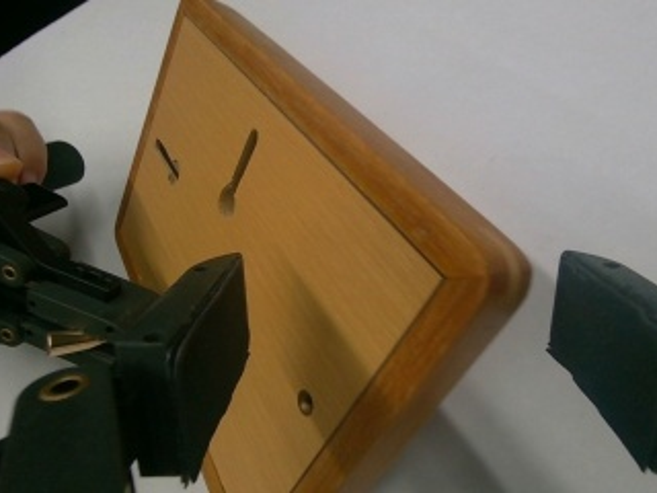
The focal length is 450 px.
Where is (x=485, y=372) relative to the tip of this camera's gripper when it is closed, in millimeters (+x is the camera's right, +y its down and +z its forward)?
(37, 37, 38)

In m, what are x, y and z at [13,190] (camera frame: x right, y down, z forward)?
(-0.106, -0.019, 0.158)

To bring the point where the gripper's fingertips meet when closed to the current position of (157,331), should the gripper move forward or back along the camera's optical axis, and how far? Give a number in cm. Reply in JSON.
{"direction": "back", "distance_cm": 4.4}

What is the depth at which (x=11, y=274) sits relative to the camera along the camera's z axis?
154 millimetres

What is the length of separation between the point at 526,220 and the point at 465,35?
0.405 feet

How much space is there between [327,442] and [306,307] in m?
0.034

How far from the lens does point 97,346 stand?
15.4cm

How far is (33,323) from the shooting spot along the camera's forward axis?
0.527 feet

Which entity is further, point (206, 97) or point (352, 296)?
point (206, 97)

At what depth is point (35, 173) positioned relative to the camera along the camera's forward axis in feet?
0.685

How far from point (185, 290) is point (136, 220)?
0.463 ft

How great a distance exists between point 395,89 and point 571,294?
0.575 feet

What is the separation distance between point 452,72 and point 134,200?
16.7 cm

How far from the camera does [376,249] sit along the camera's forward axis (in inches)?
3.88

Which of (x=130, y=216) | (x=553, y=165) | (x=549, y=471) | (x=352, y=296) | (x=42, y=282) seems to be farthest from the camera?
(x=130, y=216)

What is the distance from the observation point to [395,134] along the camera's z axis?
0.715 feet

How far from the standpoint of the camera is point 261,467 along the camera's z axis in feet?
0.430

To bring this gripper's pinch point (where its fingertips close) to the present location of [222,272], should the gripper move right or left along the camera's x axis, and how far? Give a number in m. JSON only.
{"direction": "left", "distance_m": 0.037}

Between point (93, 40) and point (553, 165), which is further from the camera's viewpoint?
point (93, 40)

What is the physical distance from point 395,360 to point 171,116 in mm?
135

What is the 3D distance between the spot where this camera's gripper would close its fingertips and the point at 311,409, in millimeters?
42

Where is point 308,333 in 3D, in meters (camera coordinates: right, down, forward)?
(-0.005, 0.022, 0.115)

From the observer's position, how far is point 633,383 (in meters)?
0.069

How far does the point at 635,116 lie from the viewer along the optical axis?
6.96 inches

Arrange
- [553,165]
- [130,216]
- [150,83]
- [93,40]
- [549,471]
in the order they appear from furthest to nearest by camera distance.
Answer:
[93,40] → [150,83] → [130,216] → [553,165] → [549,471]

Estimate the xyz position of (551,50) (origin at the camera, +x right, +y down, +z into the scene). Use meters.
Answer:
(0.110, -0.097, 0.211)

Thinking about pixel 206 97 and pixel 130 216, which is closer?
pixel 206 97
